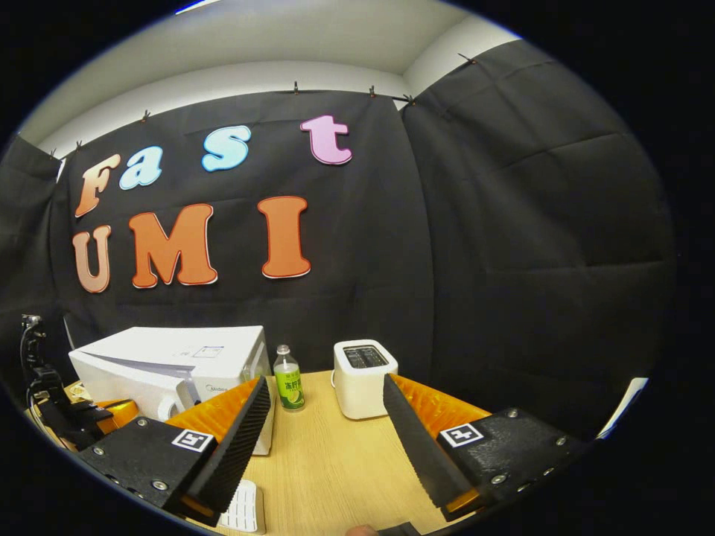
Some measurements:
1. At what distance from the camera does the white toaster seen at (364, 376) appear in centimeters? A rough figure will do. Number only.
43
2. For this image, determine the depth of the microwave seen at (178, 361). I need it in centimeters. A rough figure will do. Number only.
29
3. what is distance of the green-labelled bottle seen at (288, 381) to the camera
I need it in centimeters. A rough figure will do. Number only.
47
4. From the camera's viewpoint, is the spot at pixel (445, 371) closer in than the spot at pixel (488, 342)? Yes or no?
No
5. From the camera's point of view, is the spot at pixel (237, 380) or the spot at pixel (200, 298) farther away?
spot at pixel (200, 298)
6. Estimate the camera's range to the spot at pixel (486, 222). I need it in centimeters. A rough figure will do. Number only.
70
